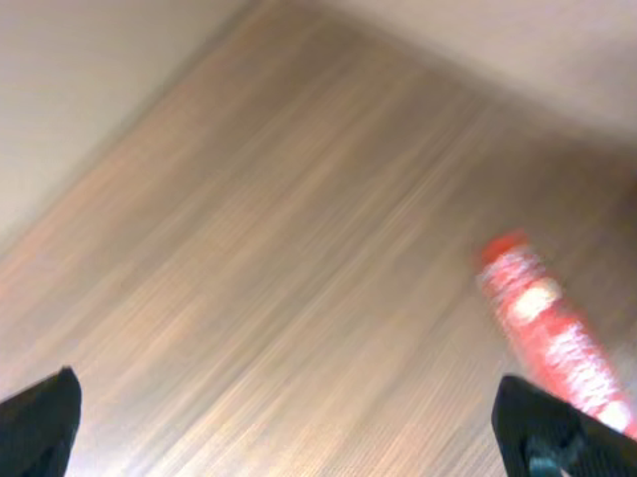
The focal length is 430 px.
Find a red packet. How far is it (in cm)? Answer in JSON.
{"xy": [554, 343], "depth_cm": 28.2}
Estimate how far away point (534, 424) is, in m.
0.080
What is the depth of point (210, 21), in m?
0.436
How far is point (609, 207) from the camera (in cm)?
31.7
